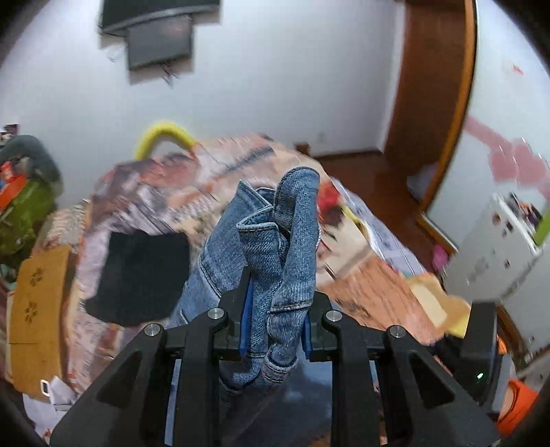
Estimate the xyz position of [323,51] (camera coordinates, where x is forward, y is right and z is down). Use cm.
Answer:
(121.7, 36.6, -132.0)

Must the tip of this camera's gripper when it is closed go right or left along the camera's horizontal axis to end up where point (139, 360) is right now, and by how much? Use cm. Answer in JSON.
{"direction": "left", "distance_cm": 4.7}

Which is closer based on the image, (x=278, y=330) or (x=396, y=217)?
(x=278, y=330)

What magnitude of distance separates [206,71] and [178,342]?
144.0cm

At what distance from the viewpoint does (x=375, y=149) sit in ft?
7.162

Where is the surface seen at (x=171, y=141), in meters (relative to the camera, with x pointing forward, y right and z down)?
(1.209, -0.692, -0.534)

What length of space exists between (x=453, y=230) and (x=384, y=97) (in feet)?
5.101

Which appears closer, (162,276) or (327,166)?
(162,276)

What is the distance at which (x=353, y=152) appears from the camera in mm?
2074

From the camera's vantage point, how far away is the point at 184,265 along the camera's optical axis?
424 millimetres

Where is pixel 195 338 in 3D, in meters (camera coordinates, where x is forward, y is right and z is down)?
(0.063, -0.029, 0.041)

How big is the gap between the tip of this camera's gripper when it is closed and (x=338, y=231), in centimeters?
39.8

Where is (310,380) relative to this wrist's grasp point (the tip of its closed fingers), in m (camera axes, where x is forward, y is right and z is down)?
(0.011, 0.030, 0.100)

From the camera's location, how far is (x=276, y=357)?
0.263 ft

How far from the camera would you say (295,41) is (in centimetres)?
109.8

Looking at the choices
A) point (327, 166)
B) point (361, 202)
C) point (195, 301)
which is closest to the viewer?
point (195, 301)

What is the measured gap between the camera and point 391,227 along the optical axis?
4.282ft

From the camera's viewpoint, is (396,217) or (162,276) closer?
(162,276)

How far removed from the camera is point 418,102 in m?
1.403

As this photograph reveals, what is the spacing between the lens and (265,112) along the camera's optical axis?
1.413 m

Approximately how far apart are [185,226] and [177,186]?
0.135 meters

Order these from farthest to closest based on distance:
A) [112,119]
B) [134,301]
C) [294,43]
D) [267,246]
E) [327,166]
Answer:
[327,166]
[294,43]
[112,119]
[134,301]
[267,246]

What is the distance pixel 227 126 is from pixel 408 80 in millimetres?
1757

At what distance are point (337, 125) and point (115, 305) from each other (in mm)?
2010

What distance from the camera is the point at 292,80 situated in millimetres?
1314

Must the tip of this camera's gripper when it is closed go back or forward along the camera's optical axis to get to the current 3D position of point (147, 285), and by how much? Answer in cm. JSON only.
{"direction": "forward", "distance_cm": 25.4}

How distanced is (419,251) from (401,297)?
3.432 ft
